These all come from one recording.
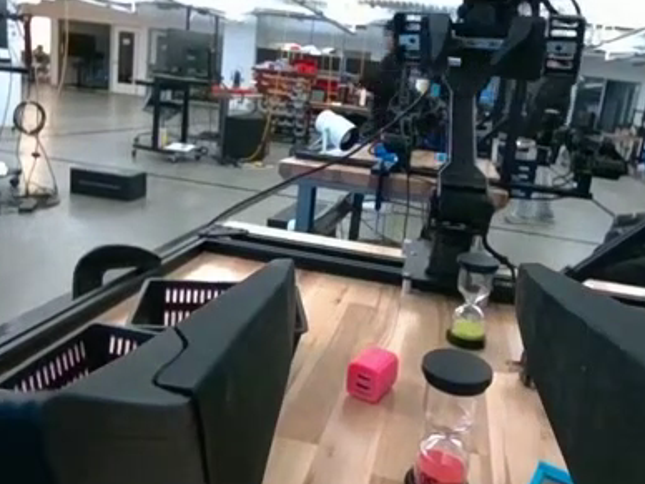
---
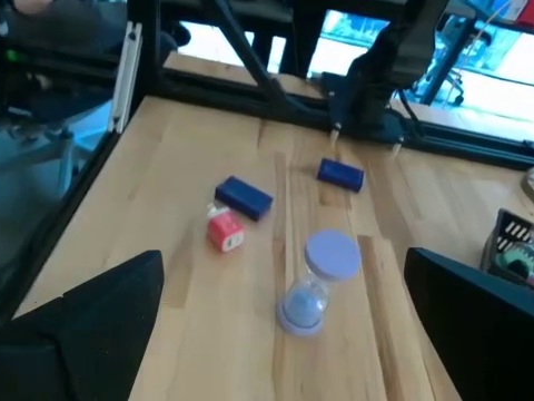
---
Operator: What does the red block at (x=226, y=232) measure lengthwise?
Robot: 5.2 centimeters
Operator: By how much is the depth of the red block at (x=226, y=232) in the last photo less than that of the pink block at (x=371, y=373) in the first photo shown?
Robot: 10.5 centimeters
